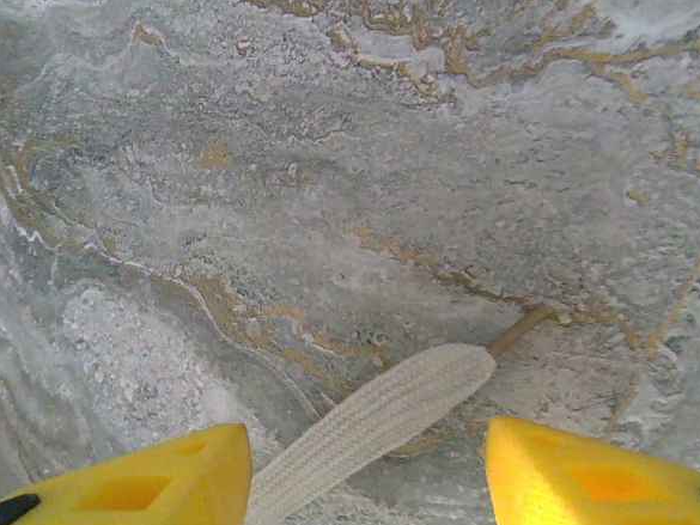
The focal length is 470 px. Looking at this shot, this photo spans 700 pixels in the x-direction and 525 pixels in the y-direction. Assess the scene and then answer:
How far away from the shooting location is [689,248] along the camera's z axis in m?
0.10

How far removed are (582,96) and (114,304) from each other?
0.476ft

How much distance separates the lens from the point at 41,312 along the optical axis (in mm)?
164

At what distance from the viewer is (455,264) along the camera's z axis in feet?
0.37

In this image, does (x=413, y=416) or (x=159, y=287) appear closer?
(x=413, y=416)

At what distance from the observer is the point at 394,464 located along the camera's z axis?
4.99 inches

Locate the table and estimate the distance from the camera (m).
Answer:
(338,158), 0.119 m

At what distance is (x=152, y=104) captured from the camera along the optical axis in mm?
135

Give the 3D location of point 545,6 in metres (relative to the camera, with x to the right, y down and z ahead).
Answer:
(0.042, -0.055, 0.098)

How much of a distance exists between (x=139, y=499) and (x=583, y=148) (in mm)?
107

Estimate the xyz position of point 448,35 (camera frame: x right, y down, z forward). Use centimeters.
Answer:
(2.2, -5.2, 10.5)

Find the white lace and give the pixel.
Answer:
(379,415)

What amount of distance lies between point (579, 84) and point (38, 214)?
0.17 metres

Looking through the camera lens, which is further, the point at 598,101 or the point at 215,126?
the point at 215,126

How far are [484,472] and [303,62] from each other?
0.376 feet

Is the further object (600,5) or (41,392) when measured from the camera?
(41,392)

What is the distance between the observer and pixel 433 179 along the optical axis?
4.39 inches

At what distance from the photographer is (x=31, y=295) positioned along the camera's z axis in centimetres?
16.4

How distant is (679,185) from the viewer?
9.4cm
